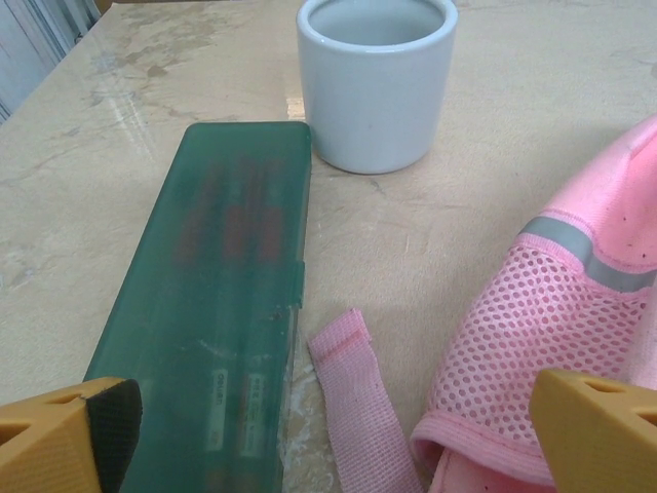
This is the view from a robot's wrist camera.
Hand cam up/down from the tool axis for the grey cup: Up
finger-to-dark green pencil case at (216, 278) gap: 0.08 m
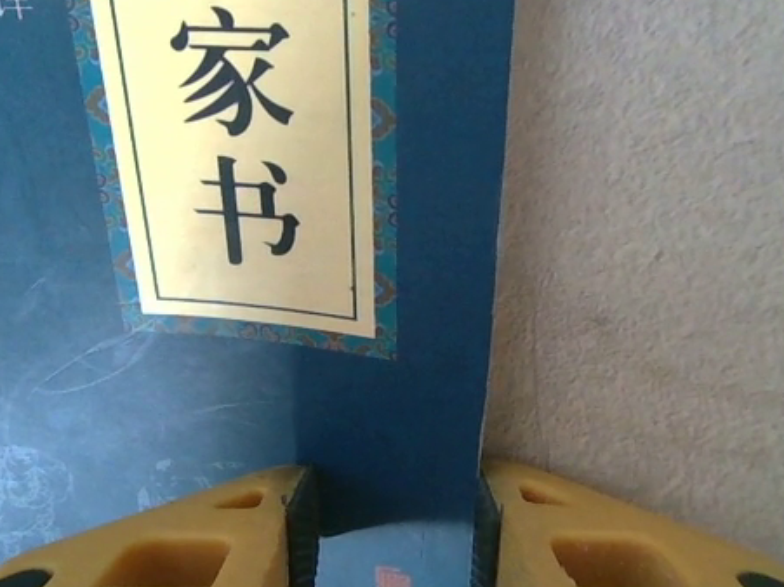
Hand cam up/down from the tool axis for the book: Up
